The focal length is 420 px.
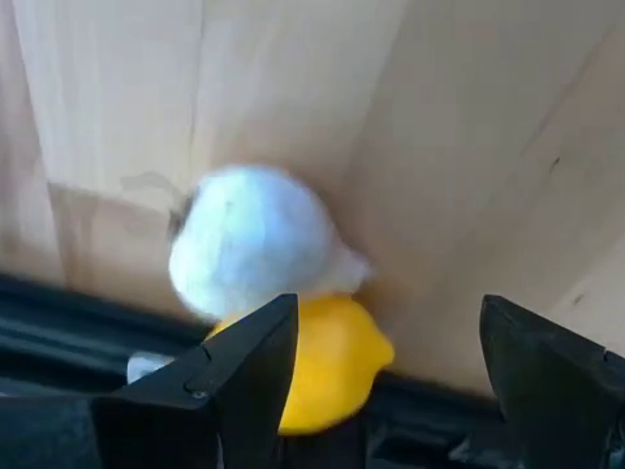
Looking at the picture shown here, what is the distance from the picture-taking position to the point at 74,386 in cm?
21.4

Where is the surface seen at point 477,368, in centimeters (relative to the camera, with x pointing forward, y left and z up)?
(19.3, -7.8, -6.4)

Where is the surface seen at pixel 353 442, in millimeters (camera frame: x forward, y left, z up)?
(168, -17, -84)

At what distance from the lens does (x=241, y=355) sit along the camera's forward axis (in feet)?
0.236

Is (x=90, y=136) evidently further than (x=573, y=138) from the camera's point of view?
Yes

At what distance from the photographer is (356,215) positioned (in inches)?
5.66

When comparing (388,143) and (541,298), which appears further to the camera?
(541,298)

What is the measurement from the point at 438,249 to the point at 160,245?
0.105m

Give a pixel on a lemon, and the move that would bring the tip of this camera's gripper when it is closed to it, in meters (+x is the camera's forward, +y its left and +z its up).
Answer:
[324, 358], offset (0.029, 0.017, -0.020)

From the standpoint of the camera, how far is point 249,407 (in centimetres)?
7.2

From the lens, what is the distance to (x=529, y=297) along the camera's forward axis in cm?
15.8

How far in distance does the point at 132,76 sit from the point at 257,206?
5.4cm

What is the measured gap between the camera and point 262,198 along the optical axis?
109 mm

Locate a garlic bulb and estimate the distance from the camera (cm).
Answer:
(254,241), 10.6 cm

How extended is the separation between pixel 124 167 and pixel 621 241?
17.0 centimetres

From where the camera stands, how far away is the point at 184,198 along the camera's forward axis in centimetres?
15.1

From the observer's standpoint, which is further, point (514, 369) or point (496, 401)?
point (496, 401)

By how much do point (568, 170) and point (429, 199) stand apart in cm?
4.3

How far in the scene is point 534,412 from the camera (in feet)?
0.248
